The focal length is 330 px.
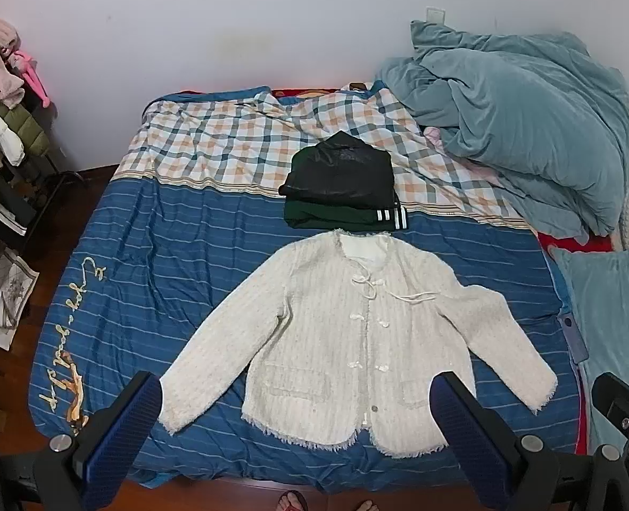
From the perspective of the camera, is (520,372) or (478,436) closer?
(478,436)

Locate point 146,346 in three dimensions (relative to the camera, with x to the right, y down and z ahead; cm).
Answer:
(-40.1, 21.6, 67.7)

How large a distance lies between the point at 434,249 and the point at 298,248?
366 mm

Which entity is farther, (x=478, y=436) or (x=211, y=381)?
(x=211, y=381)

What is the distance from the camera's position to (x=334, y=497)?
0.84m

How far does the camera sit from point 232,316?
0.71 meters

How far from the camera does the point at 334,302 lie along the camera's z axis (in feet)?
2.45

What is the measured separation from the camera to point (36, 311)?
48.03 inches

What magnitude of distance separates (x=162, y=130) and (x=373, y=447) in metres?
1.22

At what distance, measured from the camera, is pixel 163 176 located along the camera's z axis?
3.166ft

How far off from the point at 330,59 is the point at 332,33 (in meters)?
0.13

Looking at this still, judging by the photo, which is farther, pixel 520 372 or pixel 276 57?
pixel 276 57

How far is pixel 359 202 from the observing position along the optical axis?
82.1cm

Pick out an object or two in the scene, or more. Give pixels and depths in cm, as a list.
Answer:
- blue striped bed sheet [184,246]: 83.3 cm

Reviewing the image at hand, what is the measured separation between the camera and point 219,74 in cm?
124.6

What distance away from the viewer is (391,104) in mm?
1111

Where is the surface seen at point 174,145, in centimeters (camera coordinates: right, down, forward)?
(-50.0, -40.5, 104.8)

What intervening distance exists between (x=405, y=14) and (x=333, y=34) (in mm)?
316
